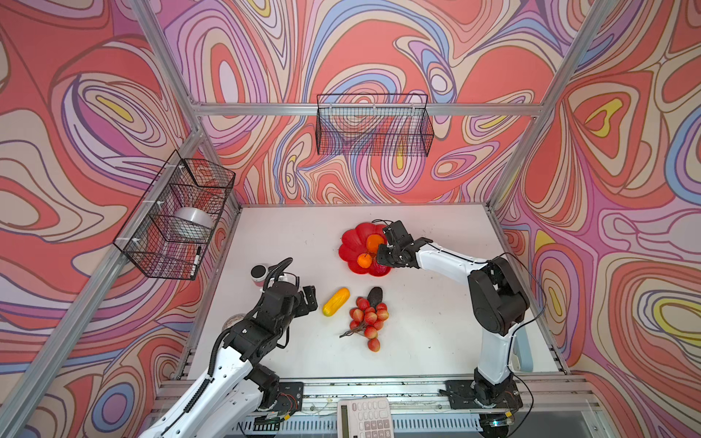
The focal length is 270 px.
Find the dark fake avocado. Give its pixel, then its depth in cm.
(374, 295), 90.9 cm
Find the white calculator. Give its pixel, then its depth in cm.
(367, 415), 70.1 cm
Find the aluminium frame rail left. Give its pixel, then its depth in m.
(195, 144), 0.898 m
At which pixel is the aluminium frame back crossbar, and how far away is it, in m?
(199, 110), 0.908 m
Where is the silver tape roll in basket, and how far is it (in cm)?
(189, 223), 71.2 cm
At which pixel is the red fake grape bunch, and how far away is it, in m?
(365, 319), 0.809 m
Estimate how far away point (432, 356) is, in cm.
83.0
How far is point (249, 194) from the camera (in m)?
1.237
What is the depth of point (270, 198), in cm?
124.9
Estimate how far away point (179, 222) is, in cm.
70.5
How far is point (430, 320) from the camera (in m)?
0.894
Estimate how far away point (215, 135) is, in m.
1.002
